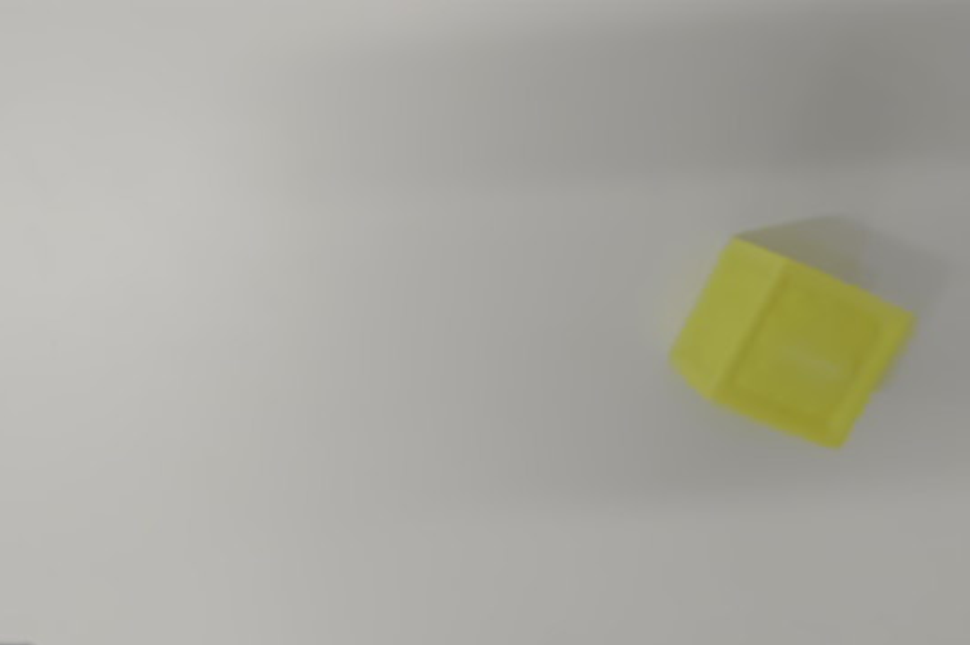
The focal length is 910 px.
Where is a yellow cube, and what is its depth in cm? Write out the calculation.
Pixel: (783, 343)
Edges: (697, 301), (874, 386)
Apparent size = √((874 - 697)² + (386 - 301)²) = 196 px
Actual size ≈ 7.1 cm
Distance = focal length × actual size / apparent size = 910 × 7.1 / 196 = 33.0 cm
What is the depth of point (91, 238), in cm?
35.8
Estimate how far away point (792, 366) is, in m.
0.321
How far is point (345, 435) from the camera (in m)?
0.384
